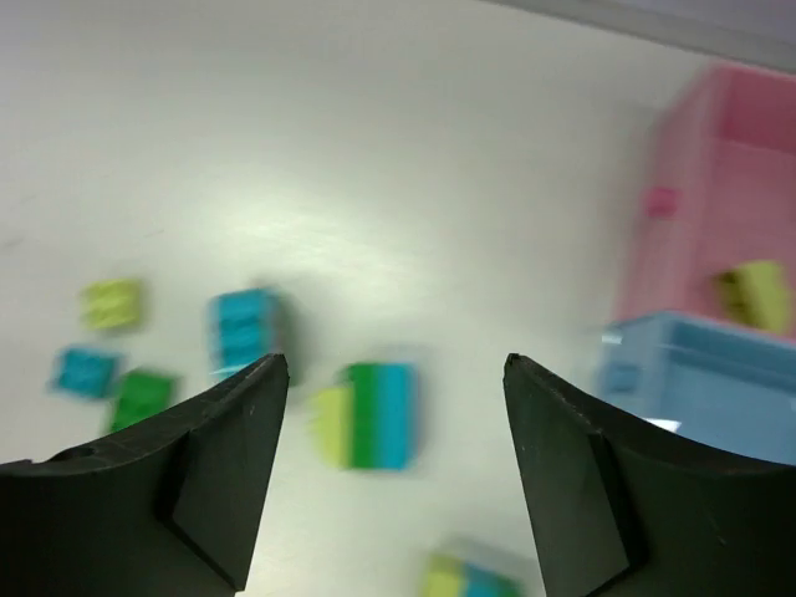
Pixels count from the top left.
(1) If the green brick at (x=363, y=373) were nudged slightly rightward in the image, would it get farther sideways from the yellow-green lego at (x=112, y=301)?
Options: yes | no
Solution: yes
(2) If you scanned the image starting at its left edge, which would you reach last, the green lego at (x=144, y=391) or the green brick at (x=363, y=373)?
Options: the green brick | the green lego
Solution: the green brick
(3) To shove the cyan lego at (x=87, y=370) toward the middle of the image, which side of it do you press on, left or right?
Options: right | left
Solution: left
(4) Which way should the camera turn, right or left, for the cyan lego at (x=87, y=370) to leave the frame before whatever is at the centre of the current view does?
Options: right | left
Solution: right
